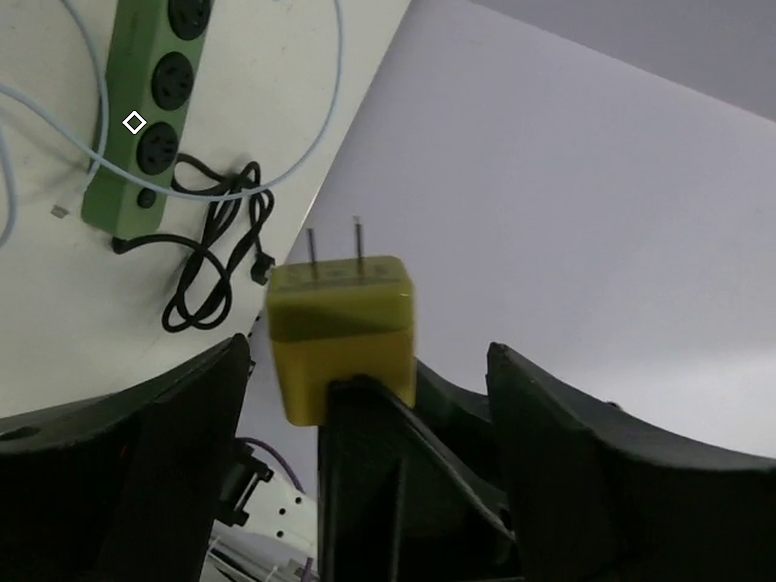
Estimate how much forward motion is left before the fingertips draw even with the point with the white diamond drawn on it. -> Around 18.6 cm
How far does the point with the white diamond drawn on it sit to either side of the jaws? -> Left 15.4 cm
